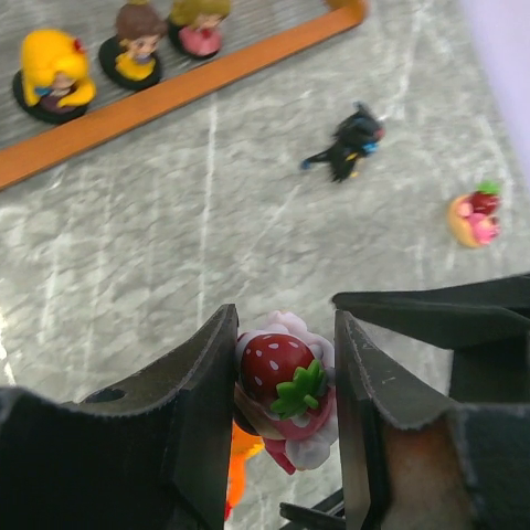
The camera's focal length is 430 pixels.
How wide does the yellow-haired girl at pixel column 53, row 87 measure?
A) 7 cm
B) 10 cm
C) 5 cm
C)
